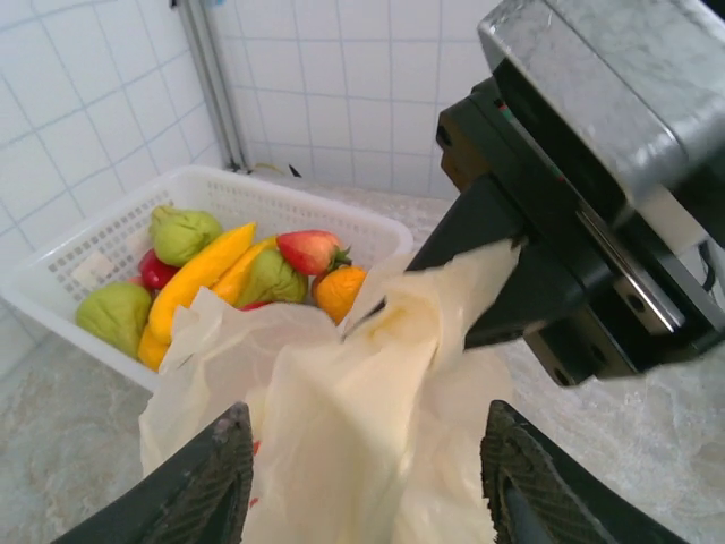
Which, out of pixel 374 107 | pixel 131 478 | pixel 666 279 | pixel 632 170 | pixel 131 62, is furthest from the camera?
pixel 374 107

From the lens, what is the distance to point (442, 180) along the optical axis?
74.4cm

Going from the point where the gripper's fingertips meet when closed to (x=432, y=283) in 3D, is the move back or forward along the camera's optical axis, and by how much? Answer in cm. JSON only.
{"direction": "forward", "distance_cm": 2.6}

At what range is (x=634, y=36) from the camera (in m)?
0.067

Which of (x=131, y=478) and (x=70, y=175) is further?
(x=70, y=175)

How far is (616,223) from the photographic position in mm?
120

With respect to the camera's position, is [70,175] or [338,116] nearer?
[70,175]

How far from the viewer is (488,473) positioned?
91 mm

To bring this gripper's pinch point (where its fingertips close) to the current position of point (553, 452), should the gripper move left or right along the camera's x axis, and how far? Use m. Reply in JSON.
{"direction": "right", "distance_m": 0.029}

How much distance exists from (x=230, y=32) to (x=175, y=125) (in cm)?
16.8

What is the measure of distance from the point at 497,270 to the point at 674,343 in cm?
5.3

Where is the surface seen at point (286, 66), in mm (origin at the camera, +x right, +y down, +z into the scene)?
(-119, -328, 697)

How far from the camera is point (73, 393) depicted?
1.500ft

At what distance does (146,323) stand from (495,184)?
17.36 inches

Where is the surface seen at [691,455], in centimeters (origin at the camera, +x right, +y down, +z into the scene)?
(28.0, 15.3, 37.2)

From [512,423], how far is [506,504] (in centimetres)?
1.6

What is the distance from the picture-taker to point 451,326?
0.117 metres

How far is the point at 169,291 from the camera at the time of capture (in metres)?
0.448

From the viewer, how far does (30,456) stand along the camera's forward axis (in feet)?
1.345

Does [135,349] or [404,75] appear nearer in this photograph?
[135,349]

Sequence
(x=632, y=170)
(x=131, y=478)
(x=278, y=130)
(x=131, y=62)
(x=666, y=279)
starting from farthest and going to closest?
(x=278, y=130) > (x=131, y=62) > (x=131, y=478) > (x=666, y=279) > (x=632, y=170)

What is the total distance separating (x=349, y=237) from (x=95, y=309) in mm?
268

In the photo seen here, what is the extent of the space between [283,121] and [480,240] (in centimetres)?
70.7

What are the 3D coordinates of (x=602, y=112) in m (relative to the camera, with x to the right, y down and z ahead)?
(0.038, -0.026, 0.070)

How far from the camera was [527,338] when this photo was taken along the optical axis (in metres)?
0.169

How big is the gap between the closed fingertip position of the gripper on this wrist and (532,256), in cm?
6.5

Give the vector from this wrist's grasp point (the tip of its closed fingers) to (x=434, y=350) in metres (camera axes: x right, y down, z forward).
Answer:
(0.017, -0.013, 0.018)
